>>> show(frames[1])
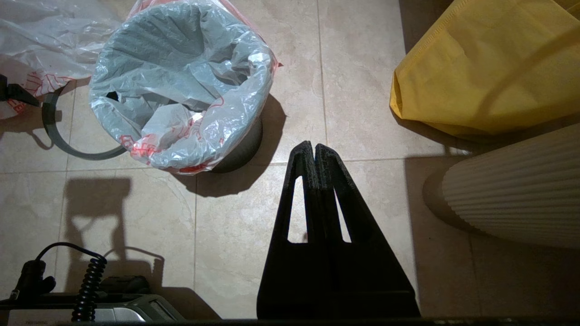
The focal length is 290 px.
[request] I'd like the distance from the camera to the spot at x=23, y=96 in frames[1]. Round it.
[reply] 60 centimeters
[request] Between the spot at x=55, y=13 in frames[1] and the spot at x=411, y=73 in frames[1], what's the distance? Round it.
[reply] 80 centimeters
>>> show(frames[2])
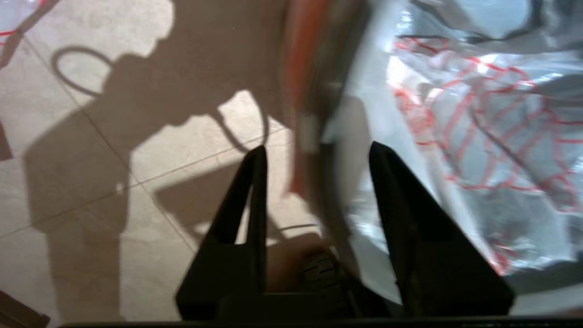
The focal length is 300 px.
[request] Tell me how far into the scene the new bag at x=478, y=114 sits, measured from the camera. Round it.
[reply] 24 centimeters
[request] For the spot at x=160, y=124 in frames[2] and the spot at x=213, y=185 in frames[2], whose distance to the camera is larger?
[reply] the spot at x=213, y=185 in frames[2]
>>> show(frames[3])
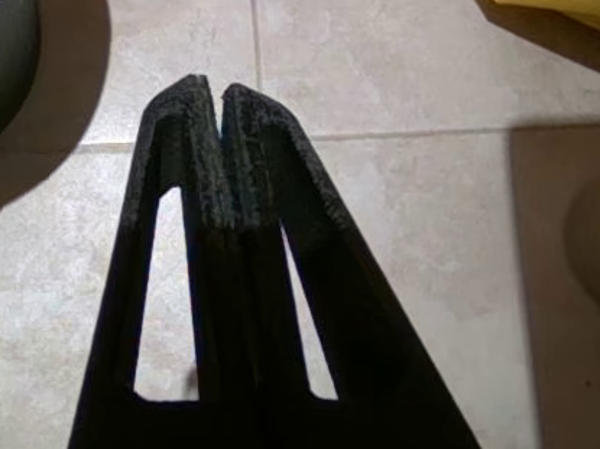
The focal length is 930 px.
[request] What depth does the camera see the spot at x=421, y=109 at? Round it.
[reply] 70 centimeters
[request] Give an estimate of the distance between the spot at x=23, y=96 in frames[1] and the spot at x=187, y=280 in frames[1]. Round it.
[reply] 52 centimeters
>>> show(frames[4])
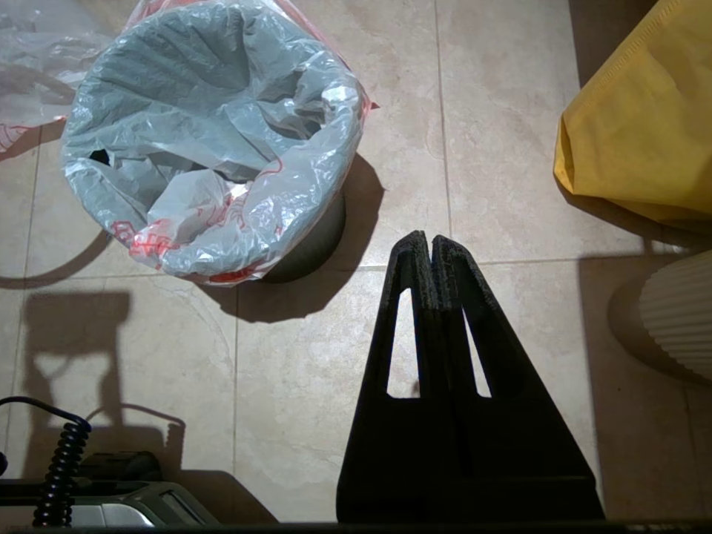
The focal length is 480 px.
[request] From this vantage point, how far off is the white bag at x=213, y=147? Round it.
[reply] 56 centimeters
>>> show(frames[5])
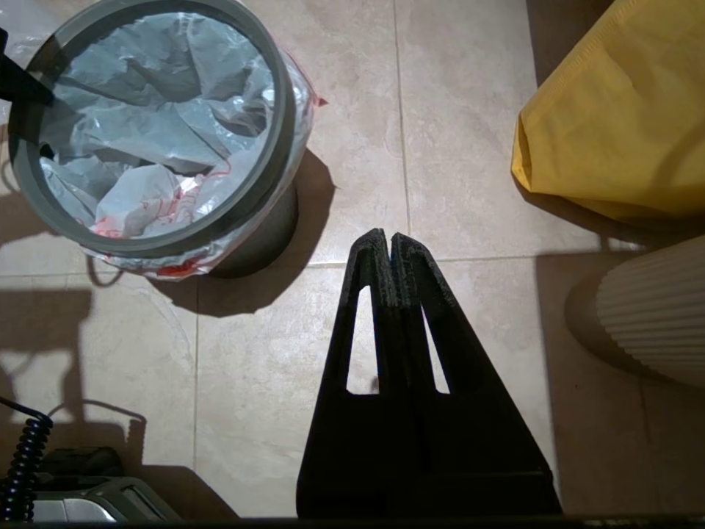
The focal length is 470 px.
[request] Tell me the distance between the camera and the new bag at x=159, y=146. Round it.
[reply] 53 centimeters
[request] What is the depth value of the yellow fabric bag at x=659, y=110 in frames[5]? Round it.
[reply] 47 centimeters
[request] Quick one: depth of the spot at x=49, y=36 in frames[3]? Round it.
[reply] 66 centimeters
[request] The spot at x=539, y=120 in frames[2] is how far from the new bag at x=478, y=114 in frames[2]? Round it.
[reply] 4 centimeters
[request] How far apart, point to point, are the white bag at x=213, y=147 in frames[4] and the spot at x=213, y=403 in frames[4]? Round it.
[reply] 34 centimeters
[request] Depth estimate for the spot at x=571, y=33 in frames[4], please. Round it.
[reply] 71 centimeters
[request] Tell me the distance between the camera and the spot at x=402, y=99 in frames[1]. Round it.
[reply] 65 centimeters
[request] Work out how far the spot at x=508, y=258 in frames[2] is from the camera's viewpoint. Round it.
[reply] 21 centimeters
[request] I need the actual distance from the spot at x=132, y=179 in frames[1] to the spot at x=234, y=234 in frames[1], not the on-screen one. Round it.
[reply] 27 centimeters
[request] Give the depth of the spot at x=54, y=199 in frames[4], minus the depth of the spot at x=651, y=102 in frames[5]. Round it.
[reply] 26 centimeters
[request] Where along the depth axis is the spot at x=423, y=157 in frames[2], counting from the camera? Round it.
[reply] 23 centimeters
